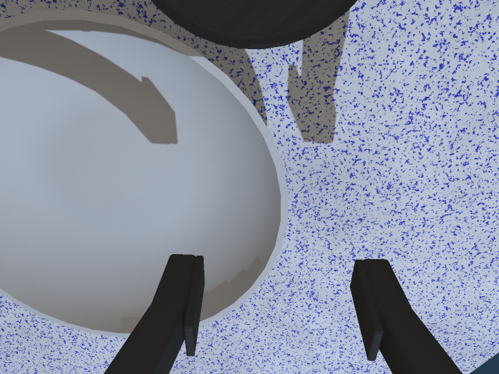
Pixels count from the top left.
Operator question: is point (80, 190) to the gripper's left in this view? yep
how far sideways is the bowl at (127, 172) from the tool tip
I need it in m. To line the gripper up with the bowl at (127, 172), it needs to move 0.067 m left.
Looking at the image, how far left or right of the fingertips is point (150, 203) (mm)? I need to move sideways to line up with point (150, 203), and the move is 58 mm left.
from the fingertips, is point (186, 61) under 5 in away yep
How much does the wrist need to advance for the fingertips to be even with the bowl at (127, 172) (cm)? For the fingertips to be even with the bowl at (127, 172), the arm must advance 5.4 cm.
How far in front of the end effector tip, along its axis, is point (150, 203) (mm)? The gripper's remaining advance to be level with point (150, 203) is 53 mm.
